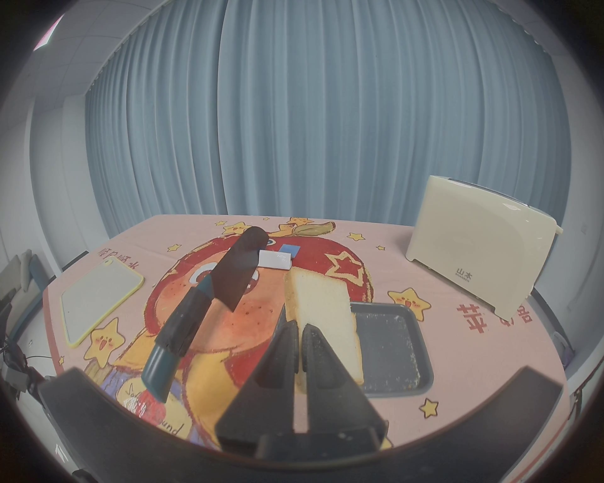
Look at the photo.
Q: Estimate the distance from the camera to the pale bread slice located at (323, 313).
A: about 0.099 meters
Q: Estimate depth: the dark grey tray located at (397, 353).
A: about 0.130 meters
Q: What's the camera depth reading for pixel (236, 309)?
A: about 0.192 meters
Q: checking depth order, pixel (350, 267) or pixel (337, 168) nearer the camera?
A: pixel (350, 267)
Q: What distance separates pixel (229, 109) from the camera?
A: about 0.753 meters
